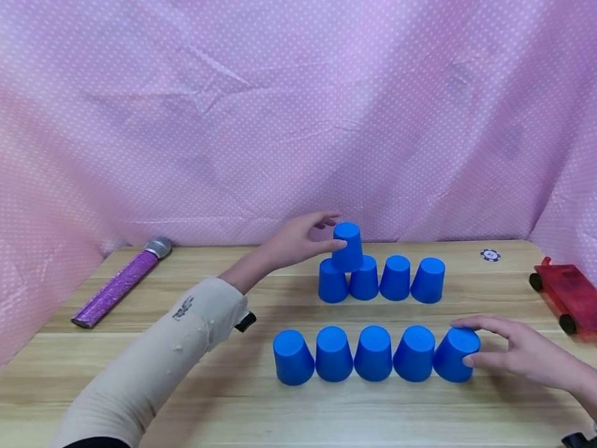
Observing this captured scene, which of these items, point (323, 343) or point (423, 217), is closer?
point (323, 343)

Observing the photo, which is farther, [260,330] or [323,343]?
[260,330]

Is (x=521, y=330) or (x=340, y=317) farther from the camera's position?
(x=340, y=317)

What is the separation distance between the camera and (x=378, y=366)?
1.397ft

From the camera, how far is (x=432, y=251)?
64.0cm

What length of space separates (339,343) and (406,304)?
193mm

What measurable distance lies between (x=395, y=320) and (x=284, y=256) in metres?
0.26

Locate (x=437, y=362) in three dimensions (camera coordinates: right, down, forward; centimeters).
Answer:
(20.9, 23.2, 42.9)

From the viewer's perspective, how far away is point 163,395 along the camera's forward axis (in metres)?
0.34

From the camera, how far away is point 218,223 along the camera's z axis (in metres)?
0.70

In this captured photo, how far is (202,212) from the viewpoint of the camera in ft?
2.29

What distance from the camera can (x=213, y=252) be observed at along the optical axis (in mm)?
734

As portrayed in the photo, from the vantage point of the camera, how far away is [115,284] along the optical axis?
63.5cm

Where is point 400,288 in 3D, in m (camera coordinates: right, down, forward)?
(0.192, 0.137, 0.547)

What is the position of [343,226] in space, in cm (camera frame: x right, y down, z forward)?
(7.4, 0.5, 49.2)

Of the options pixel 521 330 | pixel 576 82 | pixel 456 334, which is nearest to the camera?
pixel 521 330

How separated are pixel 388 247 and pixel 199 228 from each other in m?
0.44

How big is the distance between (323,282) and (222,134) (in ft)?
1.20

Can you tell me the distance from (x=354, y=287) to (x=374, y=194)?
0.22m

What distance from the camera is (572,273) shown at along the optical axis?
1.626ft

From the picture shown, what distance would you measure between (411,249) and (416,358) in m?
0.31

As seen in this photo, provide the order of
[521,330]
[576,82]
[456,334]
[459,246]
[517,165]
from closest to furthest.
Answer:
[521,330]
[456,334]
[576,82]
[517,165]
[459,246]

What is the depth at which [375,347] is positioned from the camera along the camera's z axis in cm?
40.4
